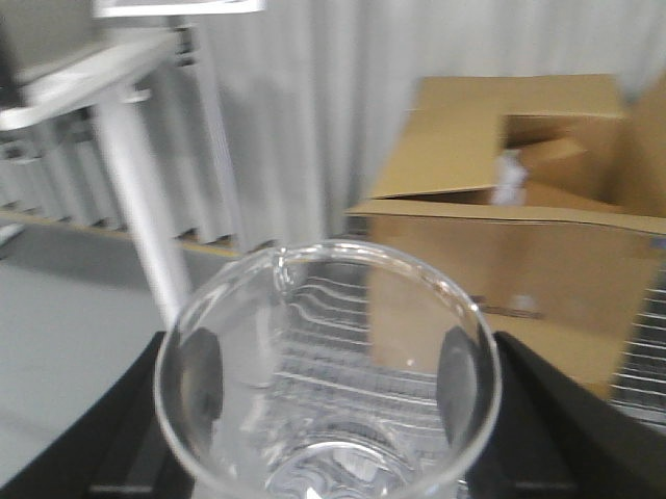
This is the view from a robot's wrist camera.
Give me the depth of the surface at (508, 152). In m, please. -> 1.169 m
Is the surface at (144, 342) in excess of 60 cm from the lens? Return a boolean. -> true
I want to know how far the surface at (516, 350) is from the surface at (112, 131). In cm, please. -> 121.0 cm
